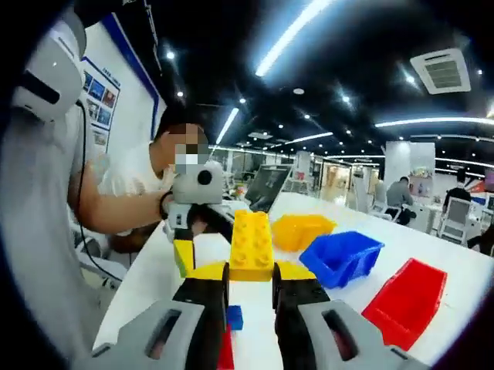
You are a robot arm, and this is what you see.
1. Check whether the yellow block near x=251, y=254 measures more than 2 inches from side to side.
nope
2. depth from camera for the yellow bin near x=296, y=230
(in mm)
412 millimetres
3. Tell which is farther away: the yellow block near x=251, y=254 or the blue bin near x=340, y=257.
the blue bin
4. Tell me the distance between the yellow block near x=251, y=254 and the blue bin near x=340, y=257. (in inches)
14.1 inches
